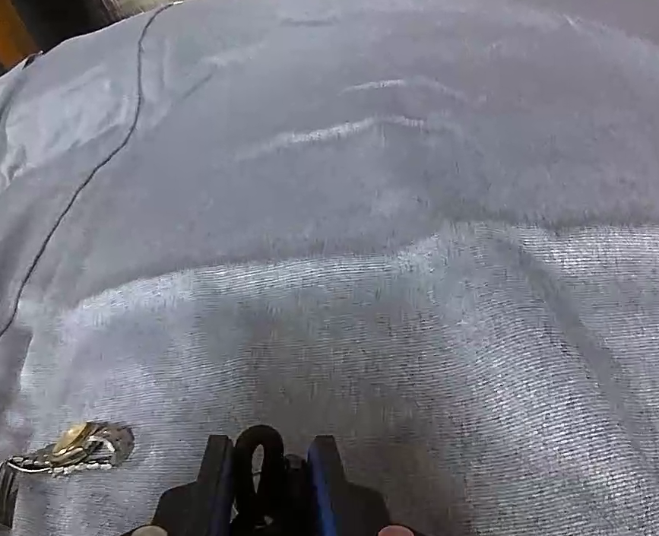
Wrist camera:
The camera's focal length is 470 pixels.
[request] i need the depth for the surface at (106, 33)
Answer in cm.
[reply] 51.2
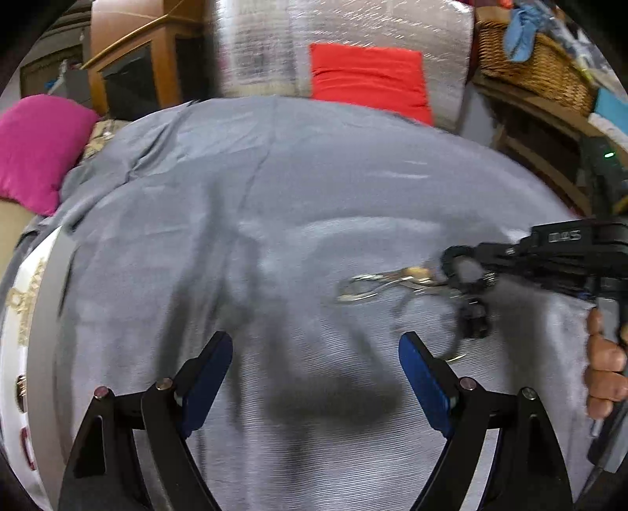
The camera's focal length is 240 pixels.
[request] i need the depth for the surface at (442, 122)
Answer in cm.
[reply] 75.2
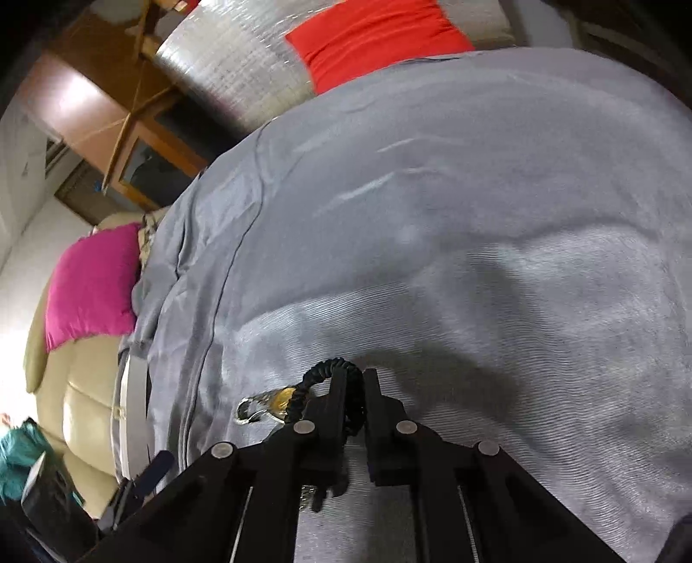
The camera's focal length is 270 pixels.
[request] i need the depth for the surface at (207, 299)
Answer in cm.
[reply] 33.3
